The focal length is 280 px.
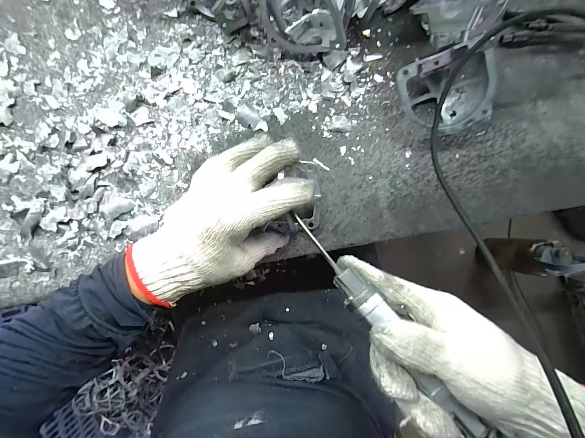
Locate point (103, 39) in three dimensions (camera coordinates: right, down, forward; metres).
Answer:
(-0.222, -0.210, 0.328)

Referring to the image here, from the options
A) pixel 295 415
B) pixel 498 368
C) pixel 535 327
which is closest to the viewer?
pixel 498 368

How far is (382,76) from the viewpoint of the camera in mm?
322

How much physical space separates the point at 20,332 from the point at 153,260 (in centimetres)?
11.6

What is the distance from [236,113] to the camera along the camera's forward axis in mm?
318

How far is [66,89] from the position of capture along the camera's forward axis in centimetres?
32.6

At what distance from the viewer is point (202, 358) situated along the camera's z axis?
380 mm

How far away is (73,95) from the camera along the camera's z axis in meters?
0.325

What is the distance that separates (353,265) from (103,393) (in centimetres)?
93.3

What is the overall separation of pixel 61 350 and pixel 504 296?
1350 millimetres

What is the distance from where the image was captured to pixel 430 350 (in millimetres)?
195

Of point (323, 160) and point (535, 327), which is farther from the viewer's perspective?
point (535, 327)

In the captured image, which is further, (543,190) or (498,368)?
(543,190)

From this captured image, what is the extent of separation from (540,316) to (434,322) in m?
1.229

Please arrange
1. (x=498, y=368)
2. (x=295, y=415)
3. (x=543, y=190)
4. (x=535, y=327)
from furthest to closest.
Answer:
(x=535, y=327), (x=543, y=190), (x=295, y=415), (x=498, y=368)

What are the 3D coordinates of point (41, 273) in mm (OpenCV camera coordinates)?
(-283, 61, 317)

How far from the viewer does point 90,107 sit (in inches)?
12.78

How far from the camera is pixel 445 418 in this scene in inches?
7.62

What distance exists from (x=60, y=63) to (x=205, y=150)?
20.0 cm

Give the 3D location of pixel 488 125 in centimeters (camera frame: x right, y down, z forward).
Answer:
(22.2, -10.6, 31.9)

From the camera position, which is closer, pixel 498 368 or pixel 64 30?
pixel 498 368

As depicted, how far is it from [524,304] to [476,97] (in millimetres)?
1173

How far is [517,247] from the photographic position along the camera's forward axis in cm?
98.0
